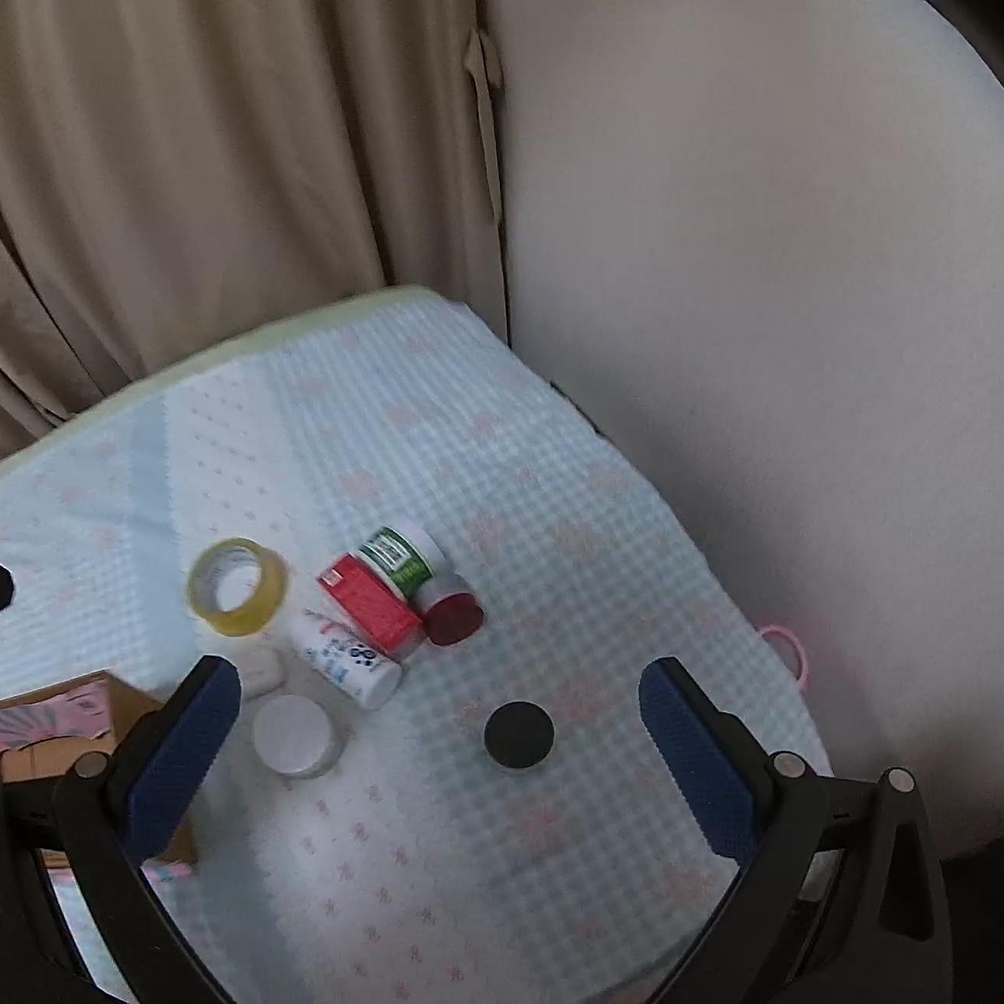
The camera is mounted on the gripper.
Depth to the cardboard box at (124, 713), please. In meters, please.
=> Maybe 0.307 m.
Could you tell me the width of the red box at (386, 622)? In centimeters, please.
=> Approximately 4.2 cm.
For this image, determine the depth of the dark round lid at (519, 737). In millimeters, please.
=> Approximately 309 mm.
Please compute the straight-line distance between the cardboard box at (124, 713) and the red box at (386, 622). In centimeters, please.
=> ~23.9 cm
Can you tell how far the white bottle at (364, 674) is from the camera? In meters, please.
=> The depth is 0.354 m.
